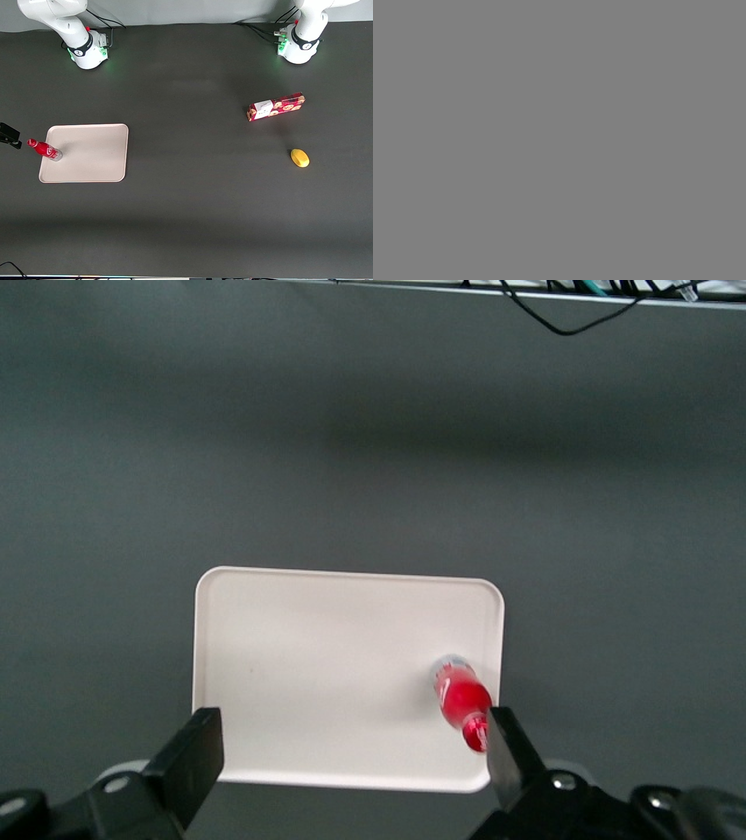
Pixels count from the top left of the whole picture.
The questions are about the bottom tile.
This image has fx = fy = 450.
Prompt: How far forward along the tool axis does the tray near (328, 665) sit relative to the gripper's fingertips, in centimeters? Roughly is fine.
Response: roughly 38 cm

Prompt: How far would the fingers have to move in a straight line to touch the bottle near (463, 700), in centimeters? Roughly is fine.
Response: roughly 28 cm

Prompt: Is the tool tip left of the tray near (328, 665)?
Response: no

